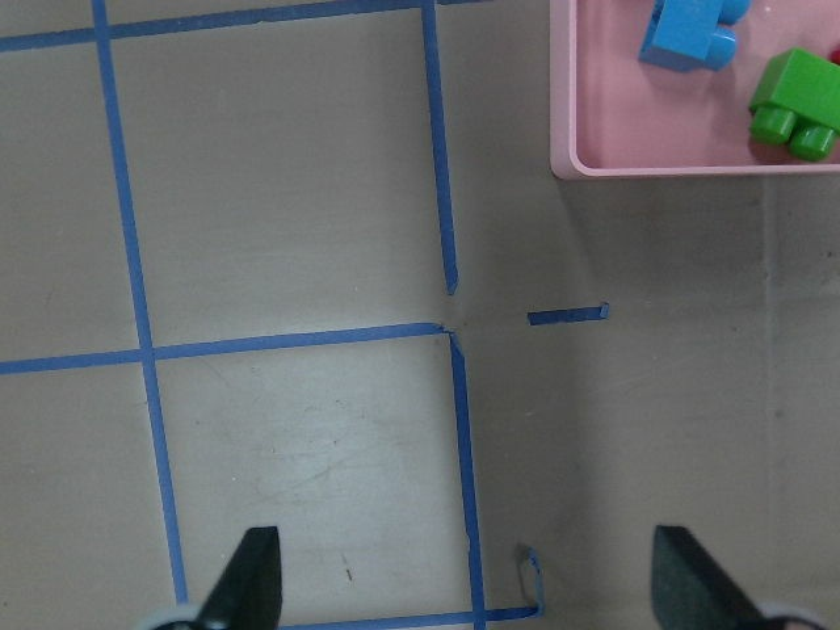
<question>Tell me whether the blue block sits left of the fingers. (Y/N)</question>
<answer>N</answer>
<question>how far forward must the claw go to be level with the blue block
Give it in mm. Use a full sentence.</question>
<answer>The blue block lies ahead of the gripper tips, along the gripper axis, by 274 mm.</answer>
